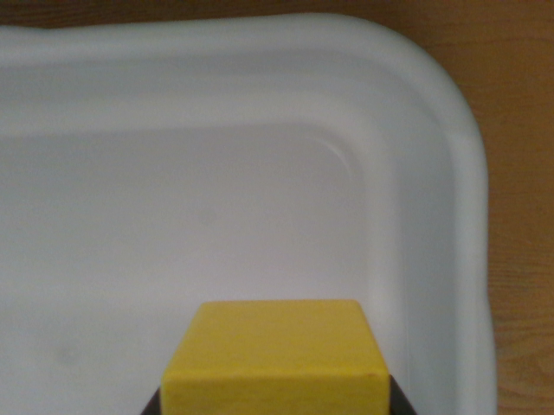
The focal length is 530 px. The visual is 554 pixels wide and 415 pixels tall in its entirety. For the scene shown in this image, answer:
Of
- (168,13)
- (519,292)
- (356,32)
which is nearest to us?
(356,32)

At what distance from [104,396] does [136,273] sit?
107 millimetres

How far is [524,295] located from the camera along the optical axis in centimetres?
40.9

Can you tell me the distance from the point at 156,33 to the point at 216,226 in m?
0.168

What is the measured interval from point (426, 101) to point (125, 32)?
0.160 metres

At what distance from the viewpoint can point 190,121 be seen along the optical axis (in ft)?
1.289

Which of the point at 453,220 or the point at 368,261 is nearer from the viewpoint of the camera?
the point at 453,220

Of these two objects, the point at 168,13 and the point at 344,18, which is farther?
the point at 168,13

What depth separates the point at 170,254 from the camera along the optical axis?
411 mm

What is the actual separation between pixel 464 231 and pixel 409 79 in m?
0.086

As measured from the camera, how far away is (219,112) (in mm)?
391

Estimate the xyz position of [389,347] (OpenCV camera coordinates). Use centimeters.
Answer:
(8.5, 10.5, 41.7)

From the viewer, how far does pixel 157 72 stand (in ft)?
1.271

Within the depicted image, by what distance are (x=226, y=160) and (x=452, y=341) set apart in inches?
7.93

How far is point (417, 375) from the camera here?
391 millimetres

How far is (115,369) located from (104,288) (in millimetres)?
68

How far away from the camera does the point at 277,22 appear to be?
0.899 feet

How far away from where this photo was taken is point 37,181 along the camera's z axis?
405mm

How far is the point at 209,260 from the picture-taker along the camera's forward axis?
1.349ft

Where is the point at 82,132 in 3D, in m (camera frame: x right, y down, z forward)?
(-0.148, -0.060, 0.397)

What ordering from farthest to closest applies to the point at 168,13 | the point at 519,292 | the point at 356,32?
the point at 519,292 > the point at 168,13 > the point at 356,32

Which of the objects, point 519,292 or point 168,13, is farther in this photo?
point 519,292

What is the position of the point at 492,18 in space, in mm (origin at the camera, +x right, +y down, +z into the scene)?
(148, -136, 373)
